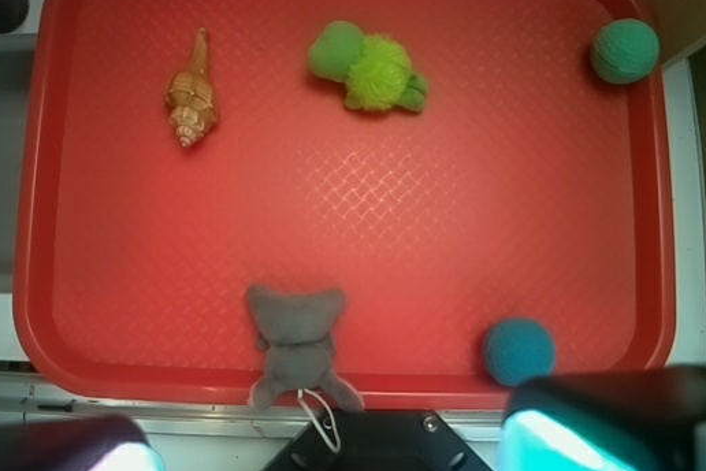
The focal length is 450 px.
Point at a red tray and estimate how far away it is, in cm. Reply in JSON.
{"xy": [359, 326], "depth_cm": 28.1}
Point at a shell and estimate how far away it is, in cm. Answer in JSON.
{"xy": [192, 93], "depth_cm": 25.9}
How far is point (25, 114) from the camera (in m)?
0.294
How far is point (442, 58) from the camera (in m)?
0.299
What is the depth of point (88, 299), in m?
0.278
